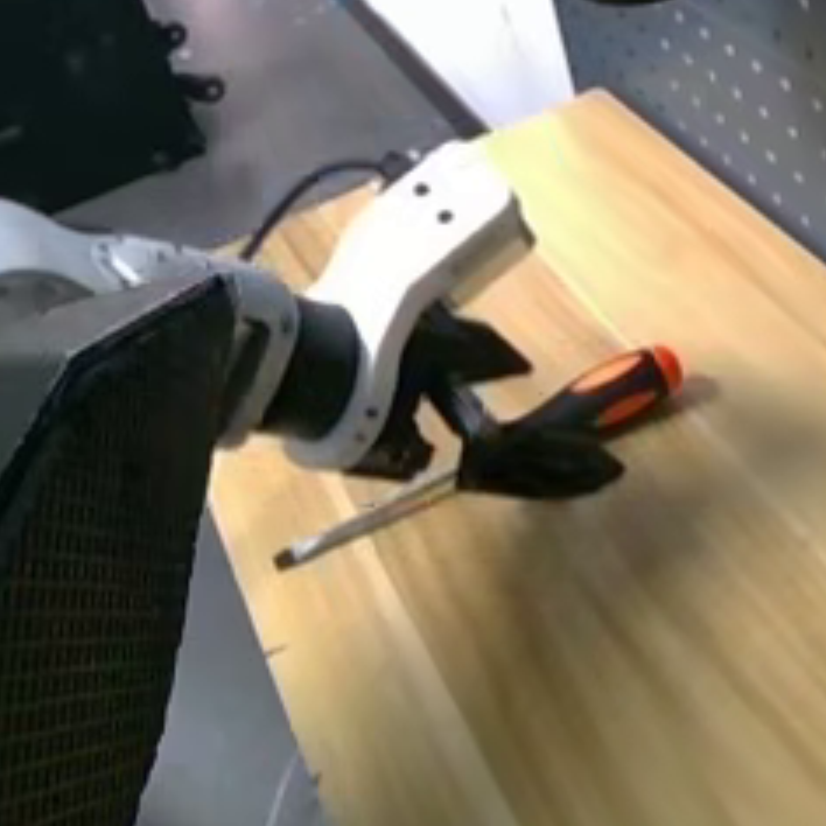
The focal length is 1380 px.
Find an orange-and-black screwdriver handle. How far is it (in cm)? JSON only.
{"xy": [624, 386], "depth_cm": 55.9}
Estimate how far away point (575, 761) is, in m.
0.455
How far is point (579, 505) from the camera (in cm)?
54.9
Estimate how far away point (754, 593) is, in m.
0.495
